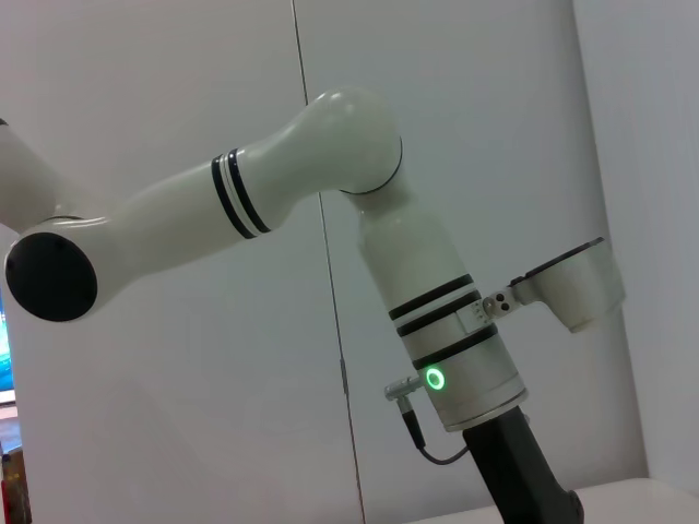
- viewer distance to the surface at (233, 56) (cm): 80
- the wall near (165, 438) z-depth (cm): 78
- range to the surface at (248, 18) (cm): 80
